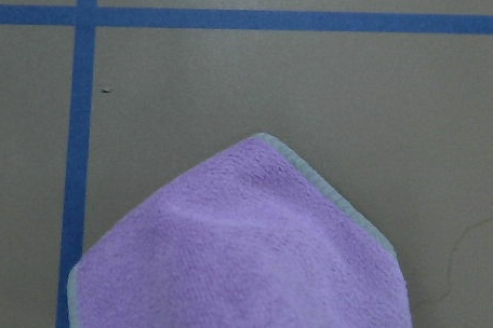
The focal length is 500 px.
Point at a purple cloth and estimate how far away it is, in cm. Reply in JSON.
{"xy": [237, 294], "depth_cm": 16.9}
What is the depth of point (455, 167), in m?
0.239
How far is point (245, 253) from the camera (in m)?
0.183
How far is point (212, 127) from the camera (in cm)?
24.0
